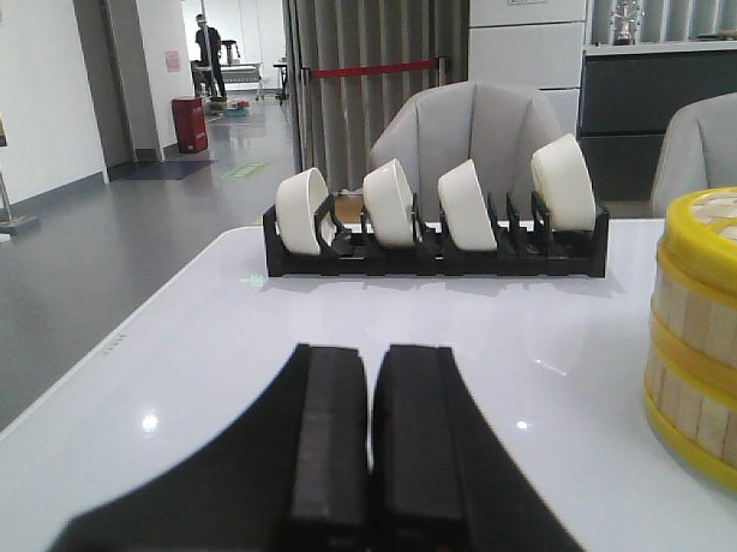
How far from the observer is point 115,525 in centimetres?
7.1

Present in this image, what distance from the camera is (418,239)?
2.320 ft

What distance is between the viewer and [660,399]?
41.2 cm

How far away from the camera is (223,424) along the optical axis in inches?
17.79

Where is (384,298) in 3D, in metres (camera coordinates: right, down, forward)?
(0.018, 0.025, 0.659)

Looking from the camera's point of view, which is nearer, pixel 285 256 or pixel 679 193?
pixel 285 256

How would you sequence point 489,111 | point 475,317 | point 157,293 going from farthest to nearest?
1. point 489,111
2. point 157,293
3. point 475,317

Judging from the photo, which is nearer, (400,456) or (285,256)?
(400,456)

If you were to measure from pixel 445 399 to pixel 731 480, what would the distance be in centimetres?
34.2

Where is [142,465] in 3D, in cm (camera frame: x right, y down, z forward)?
(-15.6, 13.0, 41.6)

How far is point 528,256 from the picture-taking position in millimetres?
685

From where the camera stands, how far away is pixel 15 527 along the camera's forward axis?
1.209ft

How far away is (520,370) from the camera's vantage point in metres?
0.506

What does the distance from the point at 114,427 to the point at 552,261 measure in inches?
18.98

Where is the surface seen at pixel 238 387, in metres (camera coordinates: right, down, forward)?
(-0.109, 0.093, 0.500)

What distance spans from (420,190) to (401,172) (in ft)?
2.659

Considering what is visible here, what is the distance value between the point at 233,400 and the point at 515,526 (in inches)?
16.97

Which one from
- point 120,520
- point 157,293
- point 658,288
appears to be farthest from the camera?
point 157,293

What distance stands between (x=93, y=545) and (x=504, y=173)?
4.919ft

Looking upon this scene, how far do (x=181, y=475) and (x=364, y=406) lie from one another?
0.034 m

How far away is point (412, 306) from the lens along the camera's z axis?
636mm

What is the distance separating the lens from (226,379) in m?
0.511

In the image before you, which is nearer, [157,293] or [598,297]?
[598,297]
